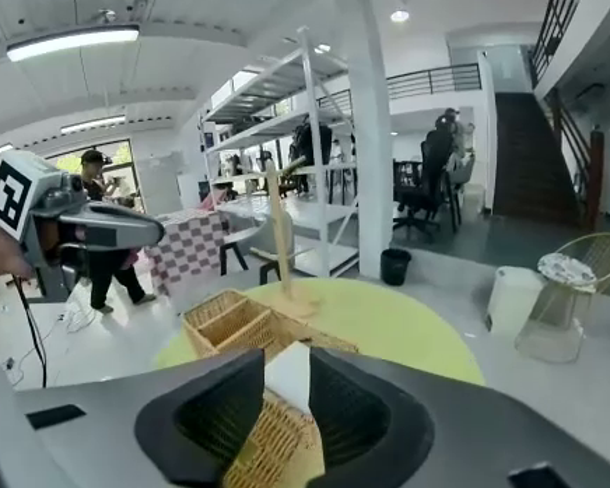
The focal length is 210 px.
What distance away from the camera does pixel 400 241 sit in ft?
6.040

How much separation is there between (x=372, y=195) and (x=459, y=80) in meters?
5.755

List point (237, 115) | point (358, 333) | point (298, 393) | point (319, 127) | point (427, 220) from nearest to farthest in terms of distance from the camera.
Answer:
point (298, 393) → point (358, 333) → point (319, 127) → point (427, 220) → point (237, 115)

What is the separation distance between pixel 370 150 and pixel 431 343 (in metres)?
1.495

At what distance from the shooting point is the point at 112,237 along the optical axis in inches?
6.31

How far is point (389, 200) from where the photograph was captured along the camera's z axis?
67.30 inches

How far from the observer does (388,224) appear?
1.775 m

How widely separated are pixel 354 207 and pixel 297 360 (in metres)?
1.684

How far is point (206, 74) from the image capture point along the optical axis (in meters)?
2.689

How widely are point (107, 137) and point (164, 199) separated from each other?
2.058m

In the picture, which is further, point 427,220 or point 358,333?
point 427,220

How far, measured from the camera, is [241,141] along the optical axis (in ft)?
6.962

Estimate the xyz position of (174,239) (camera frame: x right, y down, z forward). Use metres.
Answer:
(-0.993, -0.032, 1.433)

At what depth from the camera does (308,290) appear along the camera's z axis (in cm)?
57.2

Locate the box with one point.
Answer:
[242, 323]

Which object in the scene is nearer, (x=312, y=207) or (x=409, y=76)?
(x=312, y=207)

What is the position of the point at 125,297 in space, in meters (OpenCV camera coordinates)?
(-2.054, 0.620, 1.906)

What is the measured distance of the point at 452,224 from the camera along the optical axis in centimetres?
195.2
